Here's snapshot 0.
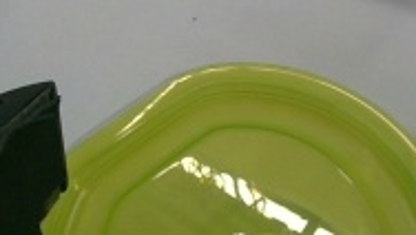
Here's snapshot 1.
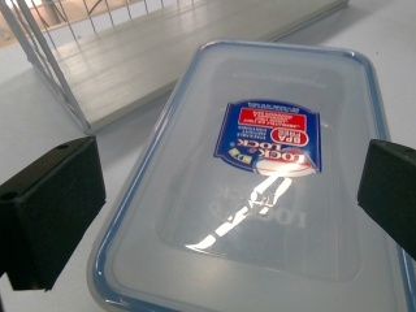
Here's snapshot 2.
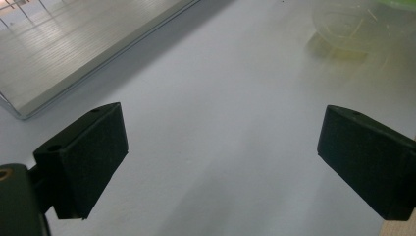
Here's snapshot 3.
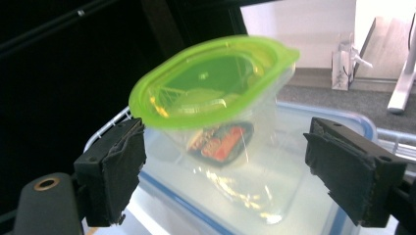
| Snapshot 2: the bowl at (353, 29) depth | 0.24 meters. |
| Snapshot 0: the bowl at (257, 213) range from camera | 0.16 meters. |
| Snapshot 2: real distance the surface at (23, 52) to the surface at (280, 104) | 0.28 meters. |
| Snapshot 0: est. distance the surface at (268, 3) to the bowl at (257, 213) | 0.12 meters. |
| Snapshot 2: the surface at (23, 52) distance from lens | 0.23 meters. |
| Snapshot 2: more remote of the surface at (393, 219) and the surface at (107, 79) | The surface at (107, 79). |
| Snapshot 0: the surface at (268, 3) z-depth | 0.24 meters. |
